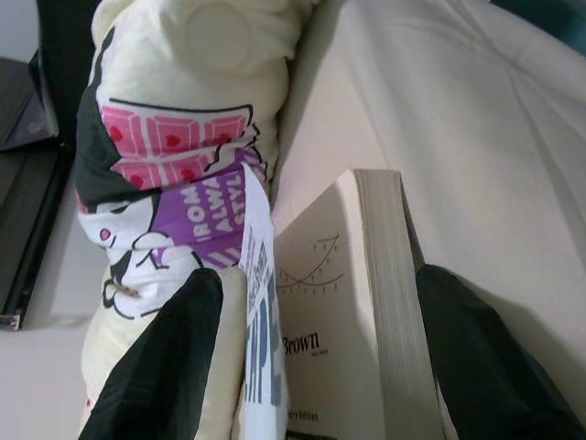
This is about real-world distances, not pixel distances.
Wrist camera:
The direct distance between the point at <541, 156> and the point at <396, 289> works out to 2 inches.
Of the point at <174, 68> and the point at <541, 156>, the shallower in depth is the point at <541, 156>.
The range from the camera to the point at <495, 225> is 4 inches.
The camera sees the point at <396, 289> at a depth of 4 inches.
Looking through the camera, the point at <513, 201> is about 4 inches away.
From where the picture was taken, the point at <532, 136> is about 4 inches away.
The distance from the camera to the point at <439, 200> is 5 inches.
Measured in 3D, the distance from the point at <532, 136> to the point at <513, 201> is 1 inch.
